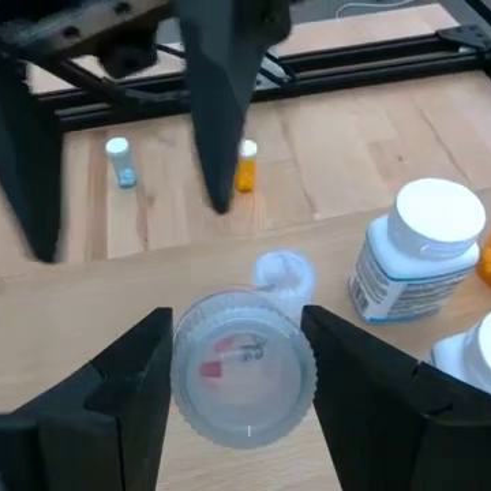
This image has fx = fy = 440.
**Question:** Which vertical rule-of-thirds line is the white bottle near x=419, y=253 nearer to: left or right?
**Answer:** right

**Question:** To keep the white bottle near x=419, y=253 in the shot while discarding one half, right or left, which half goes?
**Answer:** left

